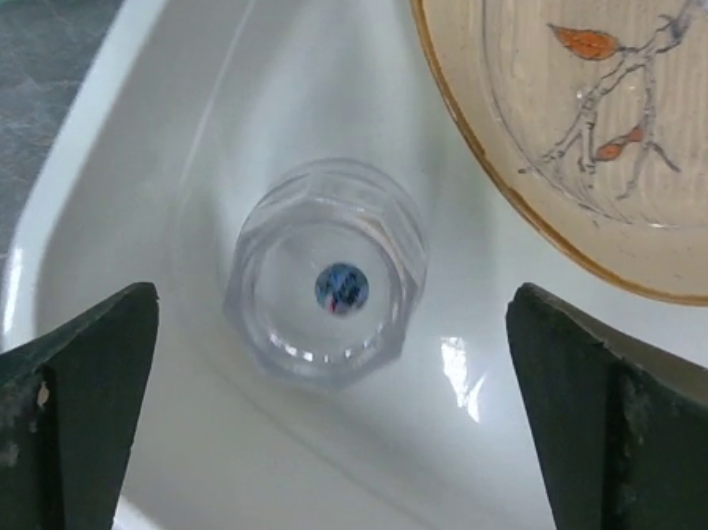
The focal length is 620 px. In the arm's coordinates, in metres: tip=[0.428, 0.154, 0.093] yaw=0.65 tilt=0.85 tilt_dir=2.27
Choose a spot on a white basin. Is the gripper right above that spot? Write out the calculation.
White basin: at (259, 54)
Spot straight below the gripper: (330, 300)
Offset right in the image ≈ -0.024 m
Offset up in the image ≈ 0.069 m
Image right, in the arm's axes = (cos(yaw), sin(yaw)) = (cos(0.65), sin(0.65)) = (0.796, 0.605)
Image up, in the arm's axes = (-sin(yaw), cos(yaw)) = (-0.605, 0.796)
Move = offset right × image right + offset up × image up = -0.024 × (0.796, 0.605) + 0.069 × (-0.605, 0.796) = (-0.061, 0.040) m
Goal = tip + move = (0.428, 0.154) + (-0.061, 0.040) = (0.367, 0.194) m
Length of the move = √((-0.061)² + 0.040²) = 0.073 m
Lined up (within 0.02 m)? 0.073 ≥ 0.02, so no
